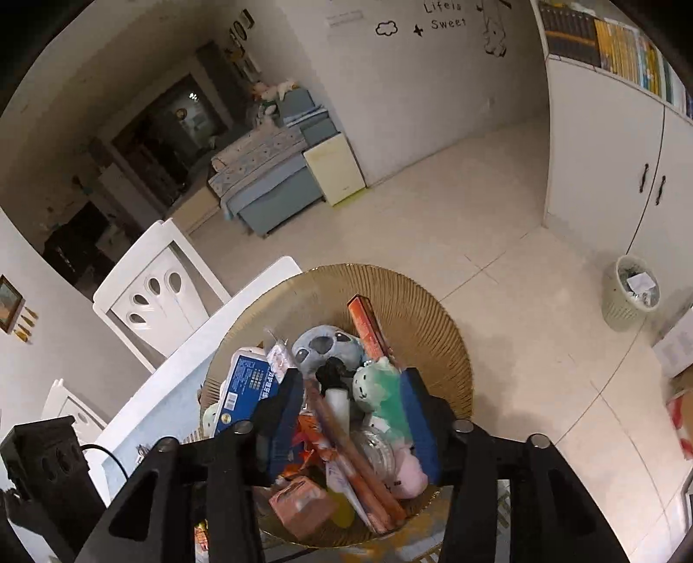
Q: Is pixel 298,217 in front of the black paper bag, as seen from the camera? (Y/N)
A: I can't tell, because I don't see any black paper bag.
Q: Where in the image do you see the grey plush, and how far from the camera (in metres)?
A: 325,347, 0.25 meters
